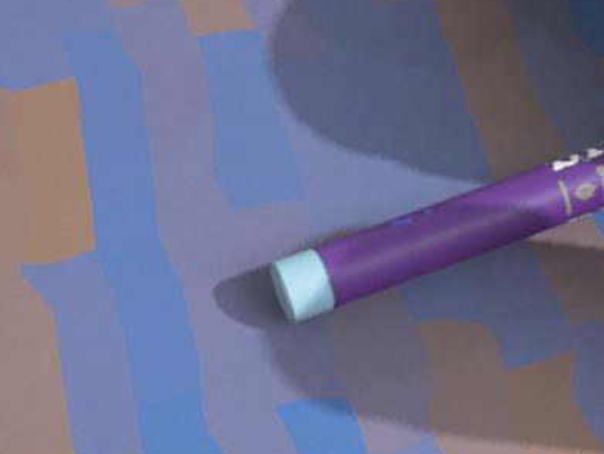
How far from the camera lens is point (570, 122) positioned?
505 millimetres

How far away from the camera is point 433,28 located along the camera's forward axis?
529 millimetres

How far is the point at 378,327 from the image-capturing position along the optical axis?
47.0 cm

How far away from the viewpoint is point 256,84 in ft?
1.708

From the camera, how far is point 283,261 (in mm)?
463

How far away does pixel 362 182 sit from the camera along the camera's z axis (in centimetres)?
49.7
